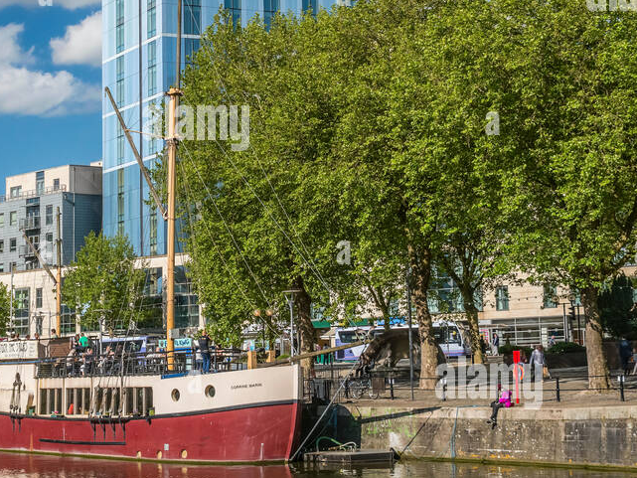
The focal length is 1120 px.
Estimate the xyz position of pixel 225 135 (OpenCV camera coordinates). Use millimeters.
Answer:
(-4673, -5181, 55926)

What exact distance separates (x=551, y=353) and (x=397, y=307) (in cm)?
1068

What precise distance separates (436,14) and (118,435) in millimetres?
23374

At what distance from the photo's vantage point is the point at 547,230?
4089 cm

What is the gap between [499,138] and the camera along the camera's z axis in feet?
134

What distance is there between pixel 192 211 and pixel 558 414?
87.2 ft

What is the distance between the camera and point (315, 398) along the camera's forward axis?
4420 centimetres

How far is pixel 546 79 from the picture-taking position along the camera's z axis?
40.4 meters

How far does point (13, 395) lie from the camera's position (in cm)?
5395

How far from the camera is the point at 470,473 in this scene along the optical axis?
38.1 metres

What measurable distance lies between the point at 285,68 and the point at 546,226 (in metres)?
19.3

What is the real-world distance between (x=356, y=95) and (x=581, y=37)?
10.7m

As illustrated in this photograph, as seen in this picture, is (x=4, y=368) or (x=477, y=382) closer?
(x=477, y=382)

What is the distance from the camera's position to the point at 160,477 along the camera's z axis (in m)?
40.3

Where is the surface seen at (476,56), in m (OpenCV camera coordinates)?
(5.77, -6.72, 41.64)

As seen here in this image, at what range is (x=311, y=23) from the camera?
184ft

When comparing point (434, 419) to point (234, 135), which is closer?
point (434, 419)

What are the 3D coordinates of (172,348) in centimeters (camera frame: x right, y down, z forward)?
(-633, 474, 4851)

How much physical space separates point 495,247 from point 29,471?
21.7m

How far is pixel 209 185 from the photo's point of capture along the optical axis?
56.5m

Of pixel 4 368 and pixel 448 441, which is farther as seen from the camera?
pixel 4 368
